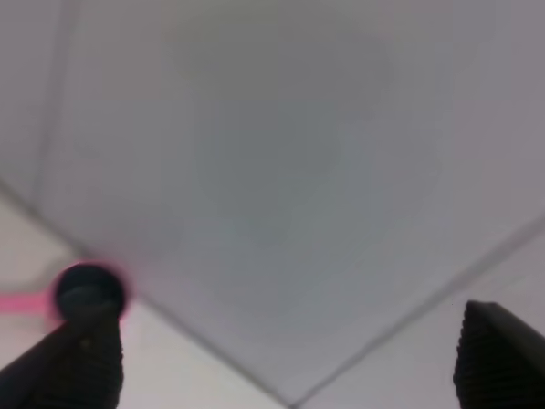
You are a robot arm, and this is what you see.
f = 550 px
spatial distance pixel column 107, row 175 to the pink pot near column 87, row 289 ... 13.8 centimeters
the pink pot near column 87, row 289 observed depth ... 62.5 centimeters
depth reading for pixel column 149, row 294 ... 66.9 centimeters
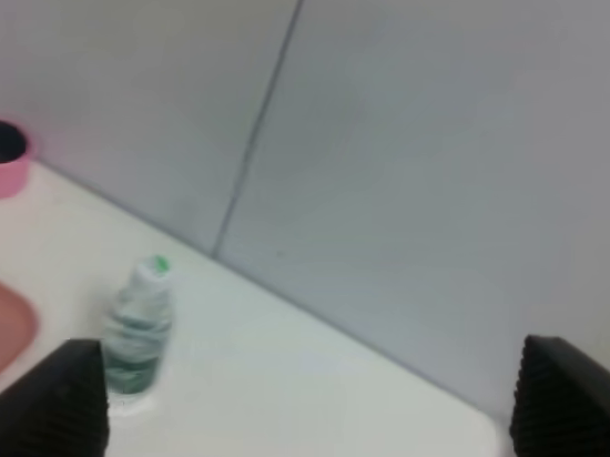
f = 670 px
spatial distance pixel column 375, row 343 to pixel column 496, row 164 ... 29.2 centimeters
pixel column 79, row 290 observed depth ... 75.1 centimeters
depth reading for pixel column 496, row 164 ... 63.6 centimeters
